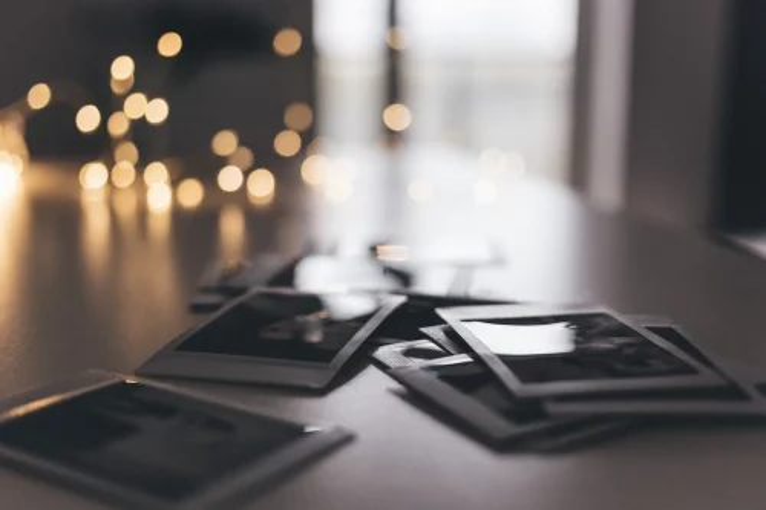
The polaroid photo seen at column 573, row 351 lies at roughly 64 centimetres from the camera.
